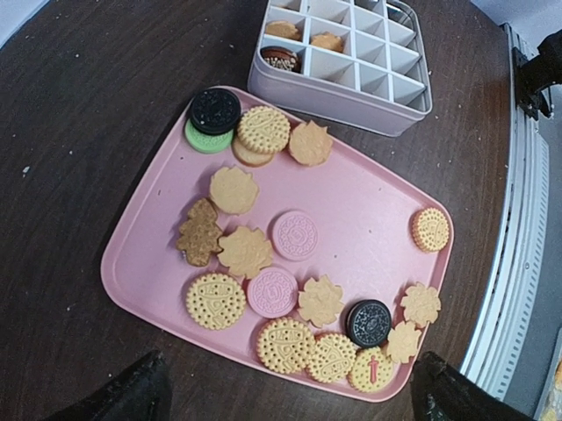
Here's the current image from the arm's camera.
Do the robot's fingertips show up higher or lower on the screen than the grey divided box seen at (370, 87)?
lower
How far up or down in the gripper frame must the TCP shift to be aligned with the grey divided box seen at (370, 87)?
3.8in up
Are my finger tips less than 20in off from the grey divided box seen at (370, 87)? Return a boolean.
true
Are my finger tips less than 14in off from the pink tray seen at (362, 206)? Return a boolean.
true
